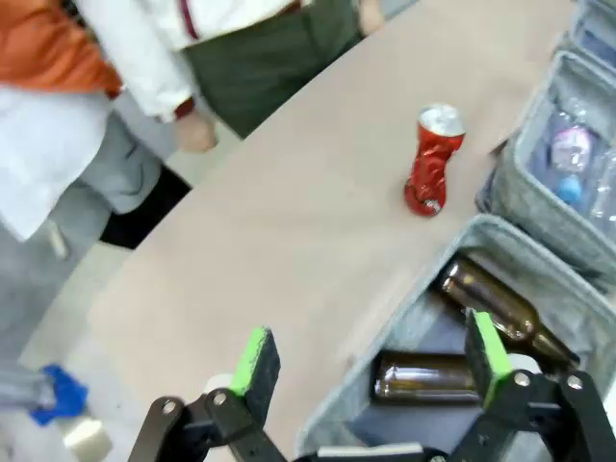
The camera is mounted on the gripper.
(1) Distance of the spot at (318, 429) from the lens (cm)?
Solution: 27.0 cm
(2) The spot at (348, 21) or the spot at (539, 261): which one is farther away from the camera?
Solution: the spot at (348, 21)
(3) Of the spot at (115, 162) and the spot at (430, 36), which sits deeper in the scene?
Solution: the spot at (115, 162)
(4) From this vantage point, how far off is the spot at (543, 292) (cm)?
Solution: 30.3 cm
(5) what depth is the spot at (374, 314) at
Answer in cm.
Solution: 37.0 cm
